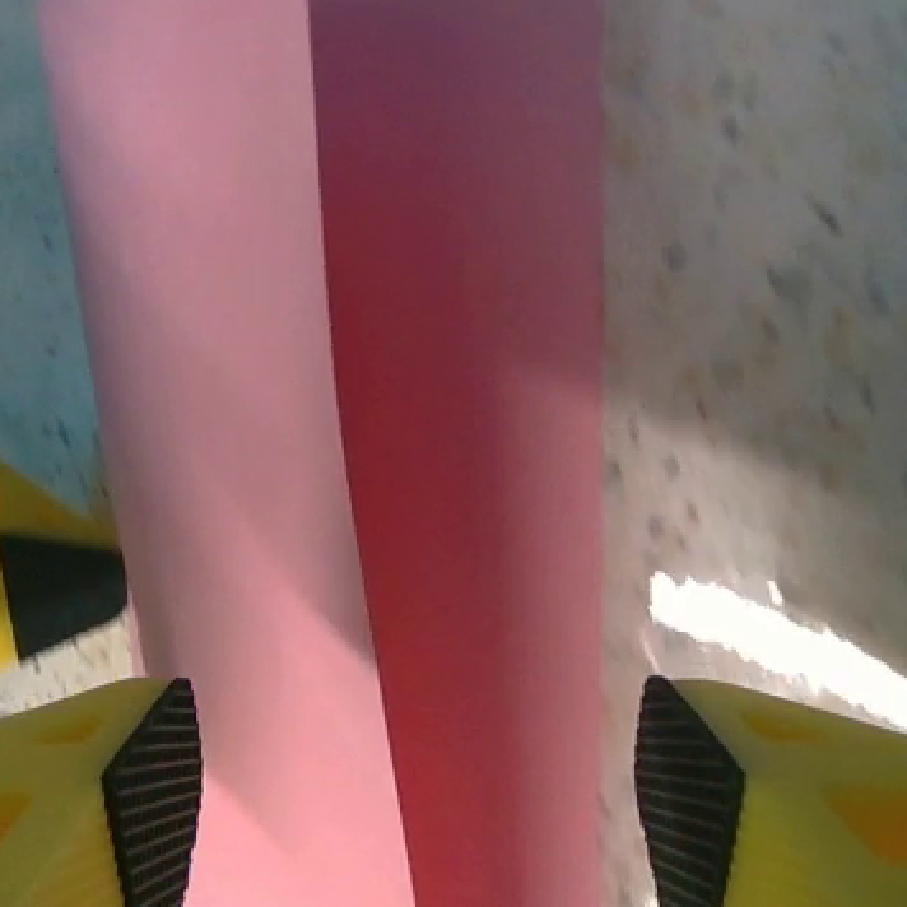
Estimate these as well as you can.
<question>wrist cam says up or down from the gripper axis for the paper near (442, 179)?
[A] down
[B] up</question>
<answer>[B]</answer>
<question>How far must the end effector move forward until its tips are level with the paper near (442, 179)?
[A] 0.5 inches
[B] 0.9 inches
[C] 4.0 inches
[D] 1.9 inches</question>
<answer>[D]</answer>
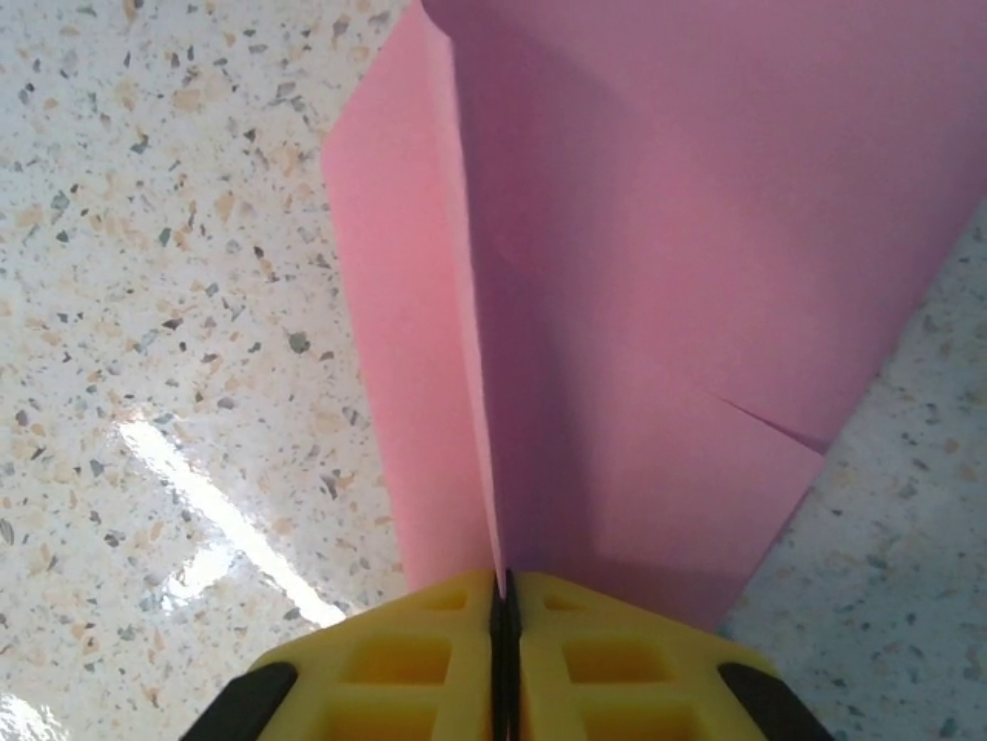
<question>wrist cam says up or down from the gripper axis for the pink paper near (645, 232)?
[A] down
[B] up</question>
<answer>[B]</answer>
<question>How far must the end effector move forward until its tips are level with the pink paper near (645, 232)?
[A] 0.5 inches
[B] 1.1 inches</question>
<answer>[B]</answer>
